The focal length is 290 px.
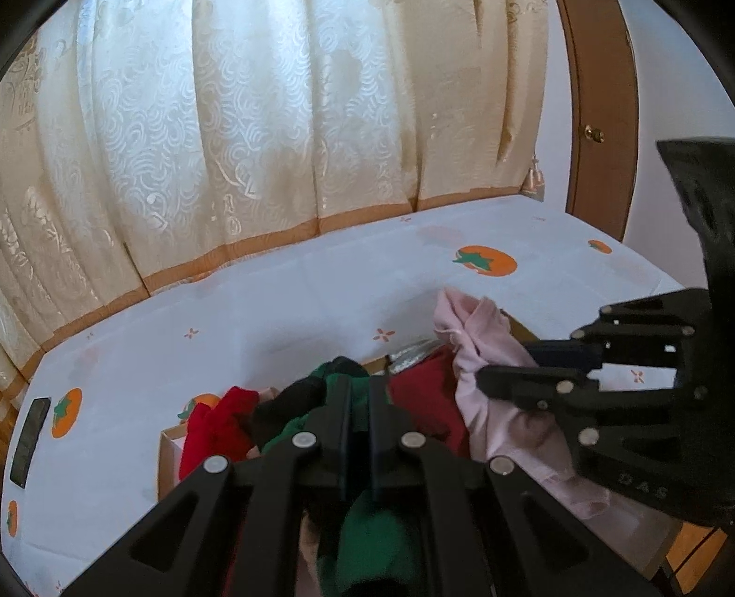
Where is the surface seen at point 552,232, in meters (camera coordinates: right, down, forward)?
(0.327, -0.120, 0.420)

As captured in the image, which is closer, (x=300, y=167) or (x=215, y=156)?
(x=215, y=156)

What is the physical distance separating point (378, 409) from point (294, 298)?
0.26 metres

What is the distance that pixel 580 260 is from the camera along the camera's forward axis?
0.34 metres

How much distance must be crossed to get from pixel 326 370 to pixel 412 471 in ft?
0.26

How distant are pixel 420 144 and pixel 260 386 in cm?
44.8

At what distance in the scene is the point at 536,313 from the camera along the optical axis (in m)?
0.26

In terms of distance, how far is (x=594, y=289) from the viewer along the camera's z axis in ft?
0.93

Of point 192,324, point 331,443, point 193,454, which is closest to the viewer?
point 331,443

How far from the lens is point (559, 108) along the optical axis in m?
0.55

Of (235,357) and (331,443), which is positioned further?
(235,357)

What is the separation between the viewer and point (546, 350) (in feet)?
0.38

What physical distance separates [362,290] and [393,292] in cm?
3.6

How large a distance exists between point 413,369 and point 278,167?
355mm

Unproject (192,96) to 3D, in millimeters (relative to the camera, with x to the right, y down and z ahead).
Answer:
(-226, -271, 253)

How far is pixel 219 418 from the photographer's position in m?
0.14

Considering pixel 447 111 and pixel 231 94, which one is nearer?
pixel 231 94

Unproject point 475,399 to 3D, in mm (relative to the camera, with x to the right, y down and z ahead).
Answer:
(54, 50, 129)

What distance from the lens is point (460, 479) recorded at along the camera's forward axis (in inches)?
2.31

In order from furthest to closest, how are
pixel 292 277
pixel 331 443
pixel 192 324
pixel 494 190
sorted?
pixel 494 190 → pixel 292 277 → pixel 192 324 → pixel 331 443

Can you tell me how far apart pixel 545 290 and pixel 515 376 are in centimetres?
23.7

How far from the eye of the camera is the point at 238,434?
0.453 ft

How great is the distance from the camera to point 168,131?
26.6 cm
